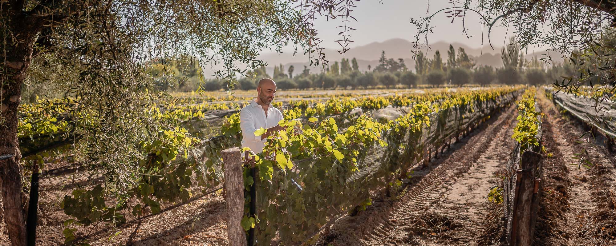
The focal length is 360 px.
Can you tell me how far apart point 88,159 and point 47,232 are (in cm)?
329

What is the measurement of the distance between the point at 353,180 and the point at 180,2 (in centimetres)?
327

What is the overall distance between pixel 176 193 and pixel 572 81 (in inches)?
186

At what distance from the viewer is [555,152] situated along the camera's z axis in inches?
426

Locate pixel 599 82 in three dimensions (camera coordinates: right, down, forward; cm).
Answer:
(186, -26, 227)

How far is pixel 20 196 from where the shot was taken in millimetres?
3244

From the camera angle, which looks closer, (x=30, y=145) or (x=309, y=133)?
(x=309, y=133)

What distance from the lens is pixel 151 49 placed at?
11.4 ft

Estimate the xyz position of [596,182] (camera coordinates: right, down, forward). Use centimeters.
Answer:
(603, 124, 743)

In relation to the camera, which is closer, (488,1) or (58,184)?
(488,1)

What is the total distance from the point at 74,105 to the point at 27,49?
0.59 metres

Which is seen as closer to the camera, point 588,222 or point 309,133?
point 309,133

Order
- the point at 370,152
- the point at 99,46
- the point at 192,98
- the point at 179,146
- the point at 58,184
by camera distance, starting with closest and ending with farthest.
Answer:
1. the point at 99,46
2. the point at 192,98
3. the point at 179,146
4. the point at 370,152
5. the point at 58,184

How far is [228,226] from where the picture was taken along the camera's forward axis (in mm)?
3283

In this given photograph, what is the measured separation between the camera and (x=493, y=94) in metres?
24.1

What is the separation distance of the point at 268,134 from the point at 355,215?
9.32 ft

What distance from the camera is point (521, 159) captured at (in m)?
4.71

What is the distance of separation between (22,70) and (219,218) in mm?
3693

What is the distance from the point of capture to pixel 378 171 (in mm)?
6145

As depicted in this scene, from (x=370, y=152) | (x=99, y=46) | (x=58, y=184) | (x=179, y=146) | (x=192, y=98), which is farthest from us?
(x=58, y=184)

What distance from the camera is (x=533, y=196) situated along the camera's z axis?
169 inches

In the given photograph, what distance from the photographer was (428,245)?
4.88 metres

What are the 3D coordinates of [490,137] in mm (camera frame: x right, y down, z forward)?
(7566, 593, 14727)
